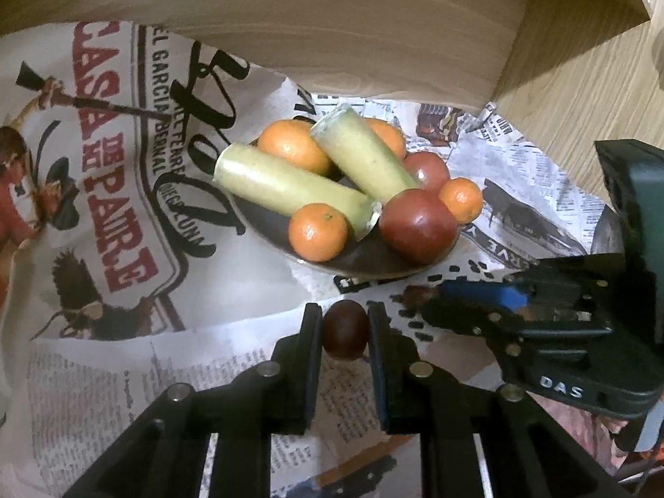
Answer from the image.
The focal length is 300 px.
[request] If you scatter-plot the objects' pixel coordinates on matplotlib's default y-up axes without inverting them, which of the small dark reddish-brown round fruit located at <345, 329> or the big glossy red fruit located at <417, 226> is plotted lower?
[reply] the big glossy red fruit
[request] With image rows numbered from the top starting at zero, is the row number of the small dark reddish-brown round fruit located at <345, 329> larger than that of the big glossy red fruit located at <417, 226>?
[reply] yes
[request] To focus on the small dark reddish-brown round fruit located at <345, 329> instead of the small orange located at <318, 231>, should a photographer set the lens farther or nearer?
[reply] nearer
